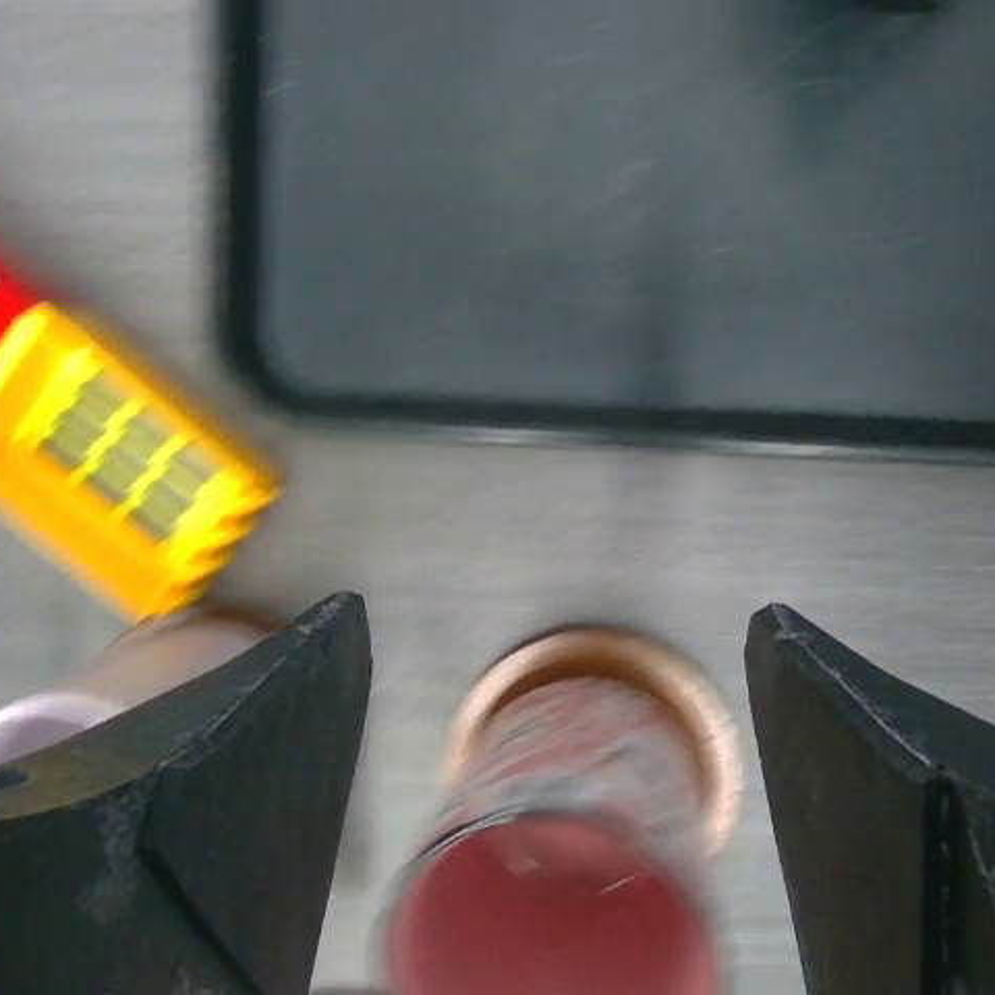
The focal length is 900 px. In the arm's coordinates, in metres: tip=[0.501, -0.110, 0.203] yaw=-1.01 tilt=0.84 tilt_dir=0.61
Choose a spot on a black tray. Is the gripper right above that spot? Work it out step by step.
Black tray: at (813, 222)
Going straight down, the gripper lands at: (594, 539)
Gap right in the picture ≈ 0.078 m
Gap up in the picture ≈ 0.113 m
Picture right, in the arm's axes = (cos(yaw), sin(yaw)) = (cos(-1.01), sin(-1.01)) = (0.532, -0.847)
Picture up, in the arm's axes = (-sin(yaw), cos(yaw)) = (0.847, 0.532)
Move = gap right * picture right + gap up * picture up = 0.078 * (0.532, -0.847) + 0.113 * (0.847, 0.532) = (0.137, -0.006) m
Goal = tip + move = (0.501, -0.110) + (0.137, -0.006) = (0.638, -0.116) m
Length of the move = sqrt(0.137^2 + (-0.006)^2) = 0.137 m
Lined up (within 0.02 m)? 0.137 >= 0.02, so no
